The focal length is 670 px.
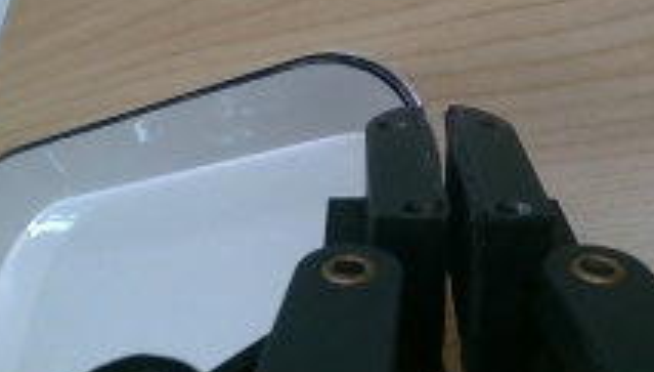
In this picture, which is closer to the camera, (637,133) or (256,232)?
(637,133)

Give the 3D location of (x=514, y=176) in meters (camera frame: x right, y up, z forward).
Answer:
(0.023, 0.001, 0.081)

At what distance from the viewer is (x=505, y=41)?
16.0 centimetres

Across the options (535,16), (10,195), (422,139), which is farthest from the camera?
(10,195)

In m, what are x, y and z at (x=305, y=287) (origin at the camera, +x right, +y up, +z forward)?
(-0.002, -0.010, 0.069)

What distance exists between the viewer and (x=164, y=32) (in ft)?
0.736

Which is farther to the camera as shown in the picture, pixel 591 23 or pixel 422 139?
pixel 591 23

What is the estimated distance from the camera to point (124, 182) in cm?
19.5

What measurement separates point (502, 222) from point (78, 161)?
0.497 feet

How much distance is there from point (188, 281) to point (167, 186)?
30 millimetres

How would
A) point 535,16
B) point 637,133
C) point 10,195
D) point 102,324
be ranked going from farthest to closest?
point 10,195, point 102,324, point 535,16, point 637,133

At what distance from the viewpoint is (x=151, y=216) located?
7.29 inches

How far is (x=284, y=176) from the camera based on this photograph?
6.67 inches

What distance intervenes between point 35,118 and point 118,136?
6.9 cm

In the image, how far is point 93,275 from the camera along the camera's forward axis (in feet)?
0.616

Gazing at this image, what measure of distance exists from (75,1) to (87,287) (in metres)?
0.124

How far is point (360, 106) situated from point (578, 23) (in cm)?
5.6

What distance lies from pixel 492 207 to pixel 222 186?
0.370ft

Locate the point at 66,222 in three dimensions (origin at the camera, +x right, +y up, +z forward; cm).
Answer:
(-7.5, -1.0, 20.0)

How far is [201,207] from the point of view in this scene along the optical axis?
17.8 cm

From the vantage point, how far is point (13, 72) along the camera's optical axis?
25.7 cm

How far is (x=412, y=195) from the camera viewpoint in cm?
8.0

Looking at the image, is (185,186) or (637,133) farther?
(185,186)
